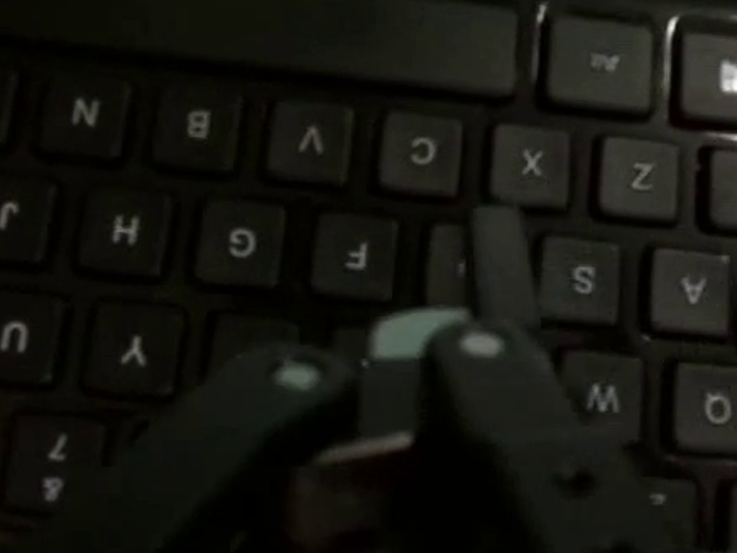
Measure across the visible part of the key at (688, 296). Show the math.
True size ≈ 1.4 cm
Edge pixels: (686, 337), (692, 251)
Apparent size = √((692 − 686)² + (337 − 251)²) = 86 px
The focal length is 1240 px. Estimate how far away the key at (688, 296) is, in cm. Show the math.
Depth = focal length × true size ÷ apparent size = 1240 × 1.4 ÷ 86 = 20.2 cm
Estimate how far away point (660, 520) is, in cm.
9.4
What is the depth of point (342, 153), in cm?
20.7
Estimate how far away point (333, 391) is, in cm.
11.7
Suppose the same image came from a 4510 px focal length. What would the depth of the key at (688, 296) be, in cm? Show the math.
Depth = focal length × true size ÷ apparent size = 4510 × 1.4 ÷ 86 = 73.4 cm
